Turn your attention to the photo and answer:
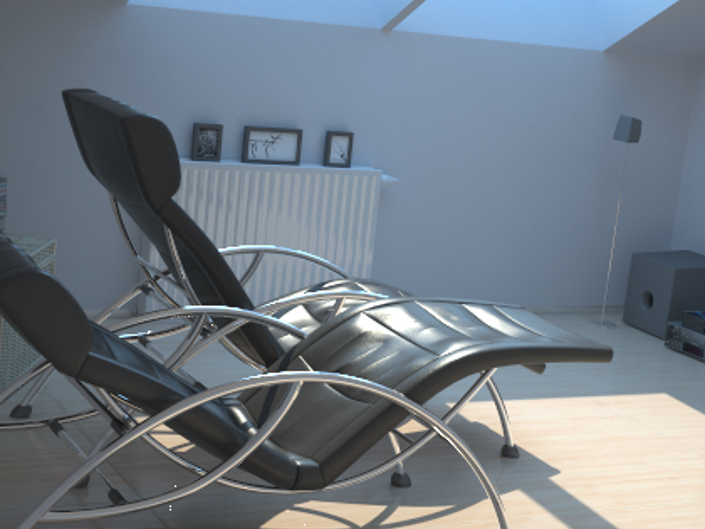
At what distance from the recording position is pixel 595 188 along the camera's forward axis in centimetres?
842

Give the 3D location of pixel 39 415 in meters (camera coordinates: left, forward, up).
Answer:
(1.18, 5.75, -0.58)

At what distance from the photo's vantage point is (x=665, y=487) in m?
5.61

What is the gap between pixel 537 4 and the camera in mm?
8134

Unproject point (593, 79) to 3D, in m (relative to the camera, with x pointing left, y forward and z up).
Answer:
(-1.34, 8.25, 1.03)

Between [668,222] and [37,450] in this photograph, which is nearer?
[37,450]

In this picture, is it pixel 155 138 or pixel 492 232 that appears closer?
pixel 155 138

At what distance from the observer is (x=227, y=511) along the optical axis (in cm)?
495

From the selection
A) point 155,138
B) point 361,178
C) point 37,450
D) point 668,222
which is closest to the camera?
point 155,138

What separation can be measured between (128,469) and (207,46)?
2.66 meters

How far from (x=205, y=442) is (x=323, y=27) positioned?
367 centimetres

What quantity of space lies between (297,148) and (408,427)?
1.98 meters

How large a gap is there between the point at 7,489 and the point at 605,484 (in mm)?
2179

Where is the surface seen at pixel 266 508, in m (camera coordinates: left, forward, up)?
(0.29, 5.01, -0.82)

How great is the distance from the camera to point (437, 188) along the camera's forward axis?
797cm

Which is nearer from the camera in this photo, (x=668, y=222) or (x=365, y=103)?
(x=365, y=103)

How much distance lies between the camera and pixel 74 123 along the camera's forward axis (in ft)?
18.0

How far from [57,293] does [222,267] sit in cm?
131

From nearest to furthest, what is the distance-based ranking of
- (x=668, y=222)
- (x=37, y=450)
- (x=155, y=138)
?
1. (x=155, y=138)
2. (x=37, y=450)
3. (x=668, y=222)

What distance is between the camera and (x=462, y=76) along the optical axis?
789 cm

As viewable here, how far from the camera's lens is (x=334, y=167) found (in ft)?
25.0

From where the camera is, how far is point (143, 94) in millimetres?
7166

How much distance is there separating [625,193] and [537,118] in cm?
78
